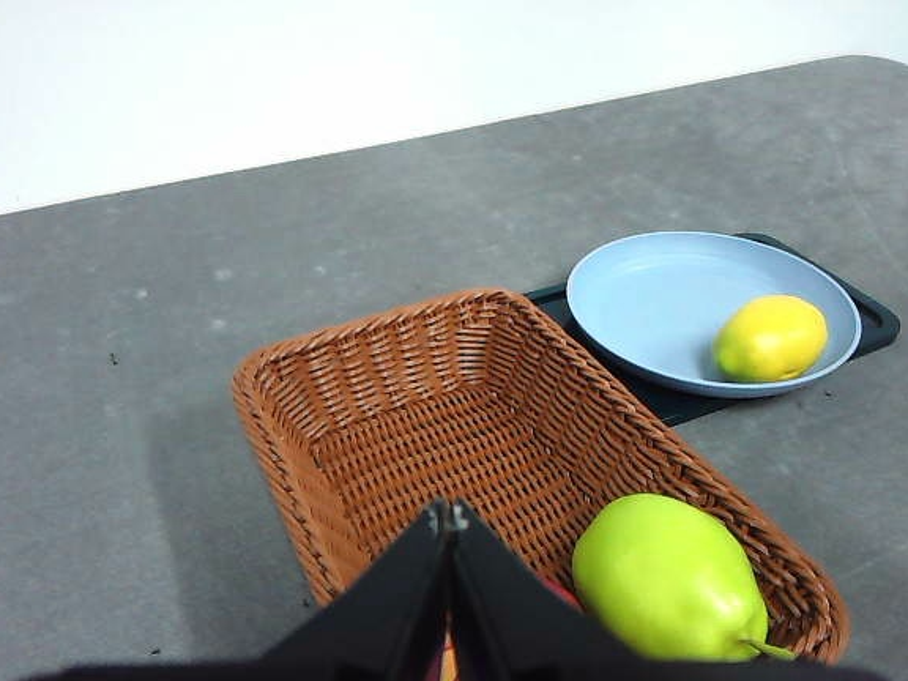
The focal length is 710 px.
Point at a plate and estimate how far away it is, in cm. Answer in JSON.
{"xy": [653, 295], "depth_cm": 56.7}
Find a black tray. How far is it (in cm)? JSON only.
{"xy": [675, 405], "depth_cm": 47.0}
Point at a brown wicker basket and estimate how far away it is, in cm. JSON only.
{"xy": [454, 394], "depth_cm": 47.6}
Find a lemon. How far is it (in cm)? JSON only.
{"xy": [773, 338], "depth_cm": 44.5}
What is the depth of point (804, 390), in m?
0.491
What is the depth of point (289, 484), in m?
0.346
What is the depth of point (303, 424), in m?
0.437
